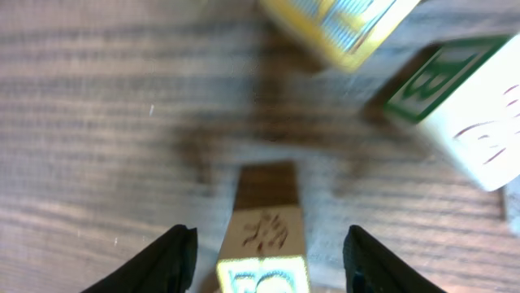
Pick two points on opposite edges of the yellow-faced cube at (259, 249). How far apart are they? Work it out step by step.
True size ≈ 2.9 cm
Endpoints: (221, 249), (305, 249)
Size in the image = 305 − 221 = 84 px
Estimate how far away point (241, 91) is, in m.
0.100
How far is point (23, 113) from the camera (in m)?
0.110
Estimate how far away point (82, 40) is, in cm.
9.9
